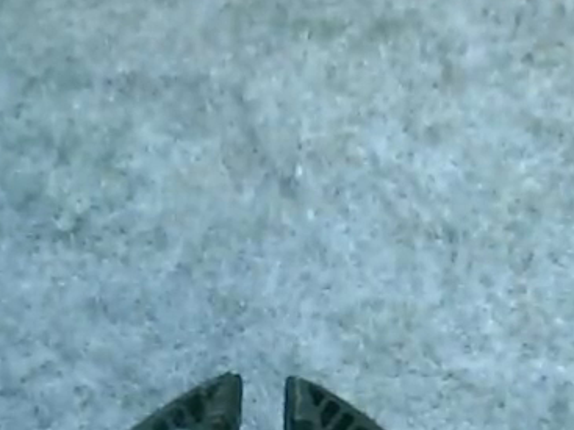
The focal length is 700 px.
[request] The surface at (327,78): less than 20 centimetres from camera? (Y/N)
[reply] Y
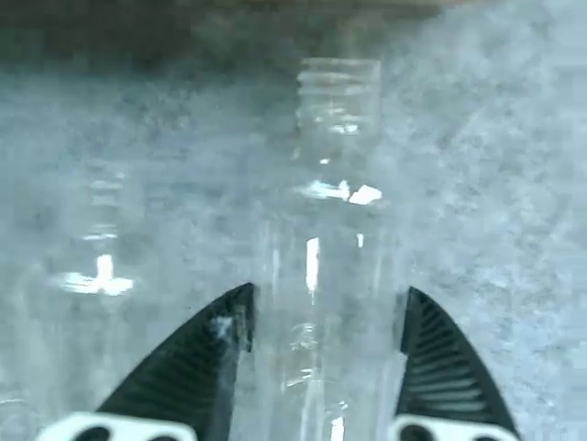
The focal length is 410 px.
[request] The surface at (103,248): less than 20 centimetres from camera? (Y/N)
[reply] Y
